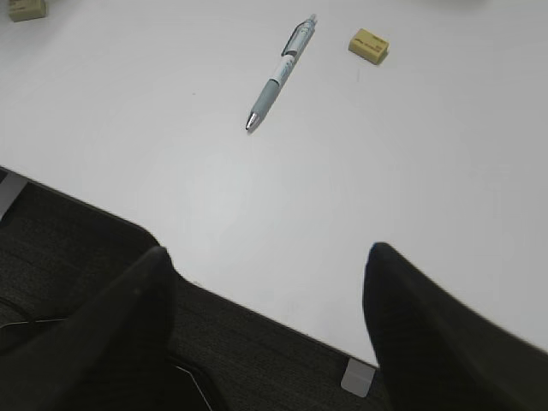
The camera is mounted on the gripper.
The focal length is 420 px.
If I'm looking through this camera, how far away is the spot at (160,27)? No need to be exact.
Answer: about 415 millimetres
Looking at this photo, what's the depth of the blue-grip pen at (280,76)? No need to be exact.
Answer: about 385 millimetres
distance camera the spot at (396,315)
No need to be exact.
Answer: about 97 millimetres
What distance is there between the spot at (228,93) and the blue-grip pen at (280,76)? No need to be exact.
Answer: about 50 millimetres
If I'm looking through this camera, how far away is the spot at (228,93)? No need to be exact.
Answer: about 384 millimetres
